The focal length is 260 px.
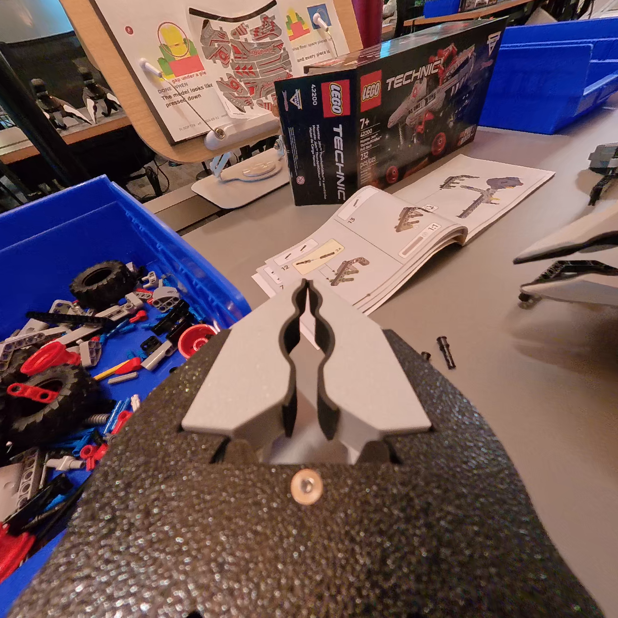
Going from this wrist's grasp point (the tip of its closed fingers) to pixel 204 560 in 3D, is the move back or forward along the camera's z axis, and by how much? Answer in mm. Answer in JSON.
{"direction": "back", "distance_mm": 111}

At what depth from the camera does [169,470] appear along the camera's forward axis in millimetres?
56

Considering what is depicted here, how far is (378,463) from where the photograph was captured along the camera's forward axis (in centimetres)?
5.6

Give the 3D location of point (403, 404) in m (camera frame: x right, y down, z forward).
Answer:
(0.026, 0.026, 0.070)

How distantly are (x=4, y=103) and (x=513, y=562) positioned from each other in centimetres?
80.9

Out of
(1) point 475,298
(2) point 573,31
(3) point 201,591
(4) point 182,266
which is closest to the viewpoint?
(3) point 201,591

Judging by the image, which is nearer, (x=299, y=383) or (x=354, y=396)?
(x=354, y=396)

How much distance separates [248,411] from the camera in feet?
0.22

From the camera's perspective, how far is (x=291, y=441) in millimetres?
170

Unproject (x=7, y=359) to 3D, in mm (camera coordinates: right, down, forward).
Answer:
(-253, 42, 218)

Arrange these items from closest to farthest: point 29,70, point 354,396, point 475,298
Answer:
point 354,396
point 475,298
point 29,70

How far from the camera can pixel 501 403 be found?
166mm

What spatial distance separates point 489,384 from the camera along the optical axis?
17.5 cm

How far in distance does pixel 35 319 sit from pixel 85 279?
0.199ft

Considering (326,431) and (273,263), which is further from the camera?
(273,263)

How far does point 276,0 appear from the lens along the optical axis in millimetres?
314

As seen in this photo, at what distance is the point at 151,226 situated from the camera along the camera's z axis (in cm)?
19.9

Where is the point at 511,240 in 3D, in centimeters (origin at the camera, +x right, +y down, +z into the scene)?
(20.5, -6.9, 26.3)

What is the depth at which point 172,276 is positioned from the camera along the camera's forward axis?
248mm

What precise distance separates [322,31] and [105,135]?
4.658 ft

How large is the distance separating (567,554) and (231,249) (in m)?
0.36

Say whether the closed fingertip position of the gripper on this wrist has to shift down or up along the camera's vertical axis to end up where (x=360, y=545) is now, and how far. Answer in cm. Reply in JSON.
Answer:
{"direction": "down", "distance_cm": 5.3}

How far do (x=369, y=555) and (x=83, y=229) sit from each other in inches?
14.32

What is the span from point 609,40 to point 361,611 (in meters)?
0.79

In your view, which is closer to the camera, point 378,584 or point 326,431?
point 378,584

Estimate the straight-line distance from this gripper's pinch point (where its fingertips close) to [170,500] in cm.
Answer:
11.9

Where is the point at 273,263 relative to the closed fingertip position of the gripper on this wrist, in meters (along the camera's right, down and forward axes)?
(-0.041, -0.037, 0.144)
